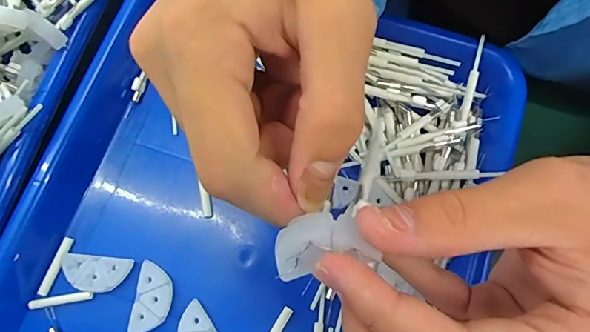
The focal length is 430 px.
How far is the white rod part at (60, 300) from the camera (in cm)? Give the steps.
Edge pixels: (27, 306), (93, 294)
Physical span ≈ 3.8 cm
Apparent span = √((93 − 27)² + (306 − 294)²) = 67 px
Depth = focal length × physical span ÷ apparent span = 430 × 3.8 ÷ 67 = 24.4 cm
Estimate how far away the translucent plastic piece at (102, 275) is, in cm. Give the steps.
Edge pixels: (61, 262), (131, 269)
Physical span ≈ 4.0 cm
Apparent span = √((131 − 61)² + (269 − 262)²) = 70 px
Depth = focal length × physical span ÷ apparent span = 430 × 4.0 ÷ 70 = 24.6 cm
